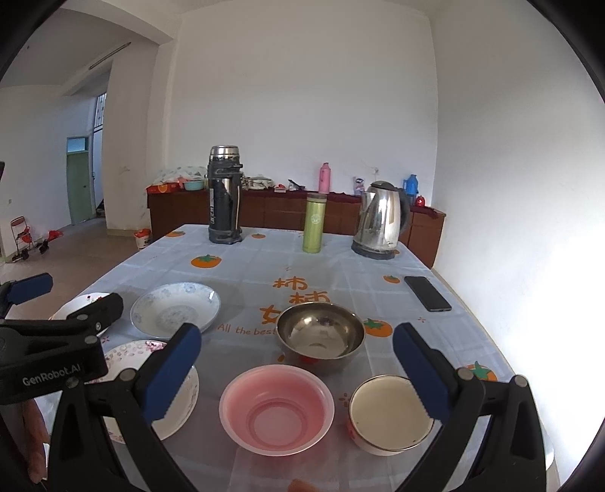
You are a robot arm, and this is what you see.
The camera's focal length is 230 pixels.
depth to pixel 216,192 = 699 mm
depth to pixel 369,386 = 234 mm
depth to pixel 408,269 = 661 mm
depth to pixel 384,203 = 683 mm
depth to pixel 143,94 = 2230 mm
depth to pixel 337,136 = 2396 mm
